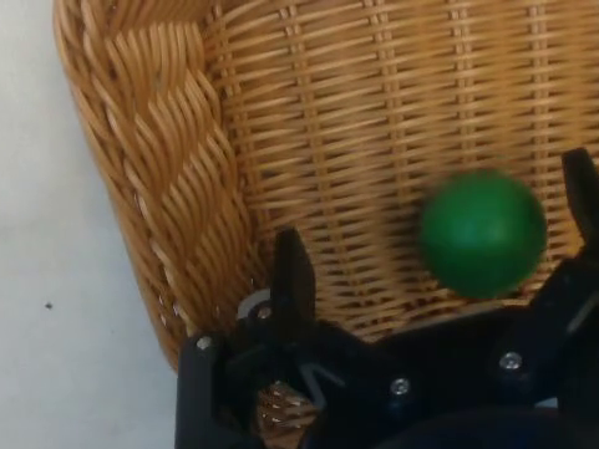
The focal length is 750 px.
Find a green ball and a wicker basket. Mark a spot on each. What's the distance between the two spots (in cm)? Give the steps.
Green ball: pixel (482, 226), depth ≈ 25.0 cm
Wicker basket: pixel (242, 118), depth ≈ 26.9 cm
Gap across the image ≈ 9.1 cm
Depth gap = 26.9 - 25.0 = 1.9 cm
Distance = sqrt(gap across the image^2 + depth gap^2) = sqrt(9.1^2 + 1.9^2) = 9.3 cm
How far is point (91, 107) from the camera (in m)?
0.214
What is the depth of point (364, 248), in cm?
29.6
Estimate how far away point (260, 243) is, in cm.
29.3
